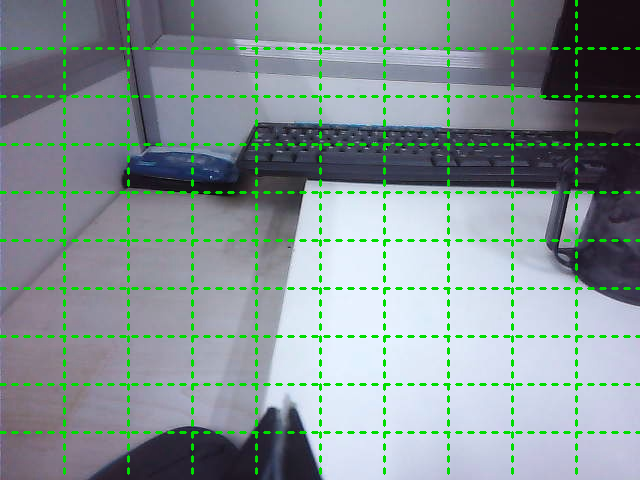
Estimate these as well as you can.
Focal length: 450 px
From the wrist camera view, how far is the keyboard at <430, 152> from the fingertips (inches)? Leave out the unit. 16.1
